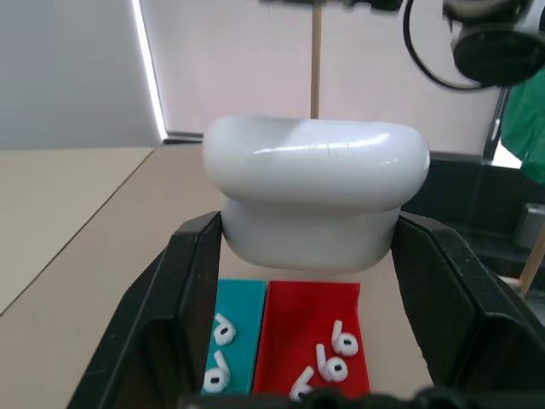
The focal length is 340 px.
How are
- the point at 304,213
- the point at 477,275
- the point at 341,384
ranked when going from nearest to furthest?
1. the point at 477,275
2. the point at 304,213
3. the point at 341,384

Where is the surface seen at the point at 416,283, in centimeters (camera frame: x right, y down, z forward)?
(3.4, 1.8, 7.9)

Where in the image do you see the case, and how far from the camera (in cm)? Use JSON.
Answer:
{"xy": [313, 189], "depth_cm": 7.8}

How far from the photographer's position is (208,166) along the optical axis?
0.272 ft

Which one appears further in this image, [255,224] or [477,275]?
[255,224]

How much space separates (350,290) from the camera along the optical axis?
0.874 feet

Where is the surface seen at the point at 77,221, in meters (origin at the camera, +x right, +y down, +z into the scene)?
(-0.248, 0.020, 0.426)

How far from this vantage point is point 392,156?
2.92 inches

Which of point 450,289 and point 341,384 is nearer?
point 450,289

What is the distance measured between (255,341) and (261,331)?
1.2 centimetres

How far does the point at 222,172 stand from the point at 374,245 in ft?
0.145

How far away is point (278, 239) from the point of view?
9.5cm

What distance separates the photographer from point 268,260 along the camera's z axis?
0.331 ft

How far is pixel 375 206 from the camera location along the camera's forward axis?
0.079 m

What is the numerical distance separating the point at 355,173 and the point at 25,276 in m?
0.383

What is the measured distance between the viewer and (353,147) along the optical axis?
0.075 meters

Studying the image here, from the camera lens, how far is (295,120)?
0.082 meters

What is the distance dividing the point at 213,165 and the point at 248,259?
0.113ft
